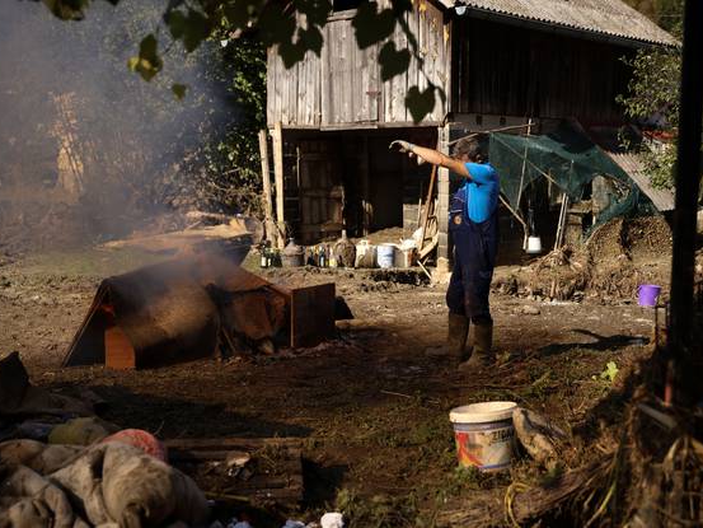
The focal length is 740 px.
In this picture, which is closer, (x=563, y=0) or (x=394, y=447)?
(x=394, y=447)

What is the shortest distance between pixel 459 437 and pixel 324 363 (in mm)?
3050

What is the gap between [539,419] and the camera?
4797 millimetres

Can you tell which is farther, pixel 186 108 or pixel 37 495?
pixel 186 108

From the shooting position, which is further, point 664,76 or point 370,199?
point 370,199

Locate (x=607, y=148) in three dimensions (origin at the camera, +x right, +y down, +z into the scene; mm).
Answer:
(5308, -2403, 15304)

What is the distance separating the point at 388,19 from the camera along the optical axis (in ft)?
9.65

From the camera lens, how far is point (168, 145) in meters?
17.9

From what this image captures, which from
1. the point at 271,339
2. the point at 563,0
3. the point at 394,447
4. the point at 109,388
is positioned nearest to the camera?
the point at 394,447

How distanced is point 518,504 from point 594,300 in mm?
8139

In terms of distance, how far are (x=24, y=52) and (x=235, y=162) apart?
8.03m

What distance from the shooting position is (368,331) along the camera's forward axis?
912 cm

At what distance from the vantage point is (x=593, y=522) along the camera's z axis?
11.2ft

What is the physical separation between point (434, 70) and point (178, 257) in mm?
6765

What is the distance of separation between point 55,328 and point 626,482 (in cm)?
793

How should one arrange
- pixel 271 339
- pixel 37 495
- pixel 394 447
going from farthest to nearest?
1. pixel 271 339
2. pixel 394 447
3. pixel 37 495

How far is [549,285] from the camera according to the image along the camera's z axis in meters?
11.6

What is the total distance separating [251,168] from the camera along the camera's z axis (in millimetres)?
17812

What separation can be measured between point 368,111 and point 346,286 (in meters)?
3.85

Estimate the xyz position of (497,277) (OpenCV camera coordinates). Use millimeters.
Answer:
(2438, 233, 12298)

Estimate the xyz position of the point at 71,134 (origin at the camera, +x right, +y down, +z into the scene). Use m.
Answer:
(-6.58, -3.05, 17.42)

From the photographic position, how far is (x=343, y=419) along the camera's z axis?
5.94 metres

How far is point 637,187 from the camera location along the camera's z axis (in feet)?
43.6
